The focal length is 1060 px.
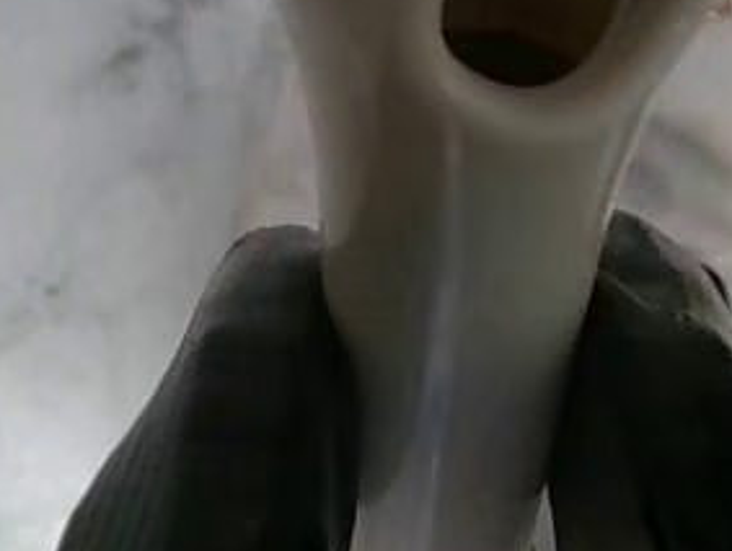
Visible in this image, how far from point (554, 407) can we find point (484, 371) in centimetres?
1.1

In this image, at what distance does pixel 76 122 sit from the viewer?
608 mm

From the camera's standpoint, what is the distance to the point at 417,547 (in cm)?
9.6

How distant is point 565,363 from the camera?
8.3cm

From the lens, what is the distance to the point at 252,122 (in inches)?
24.82

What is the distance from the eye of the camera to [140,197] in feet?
2.03

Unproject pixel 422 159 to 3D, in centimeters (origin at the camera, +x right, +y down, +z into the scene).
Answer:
(0.3, -0.7, 6.5)

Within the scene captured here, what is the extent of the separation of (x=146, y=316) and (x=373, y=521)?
550mm

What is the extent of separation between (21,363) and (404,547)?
55.9 centimetres

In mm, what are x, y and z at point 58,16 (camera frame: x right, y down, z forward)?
(-178, -149, 600)

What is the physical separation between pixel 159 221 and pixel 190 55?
0.10 meters

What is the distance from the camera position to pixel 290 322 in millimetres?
78

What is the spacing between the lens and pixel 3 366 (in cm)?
61.4

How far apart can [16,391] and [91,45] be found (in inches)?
8.16

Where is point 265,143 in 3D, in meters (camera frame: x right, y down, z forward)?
(-0.061, -0.080, 0.633)

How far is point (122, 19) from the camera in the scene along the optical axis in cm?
60.7

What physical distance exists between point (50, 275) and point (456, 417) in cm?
56.5

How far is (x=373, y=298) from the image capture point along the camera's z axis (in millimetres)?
76
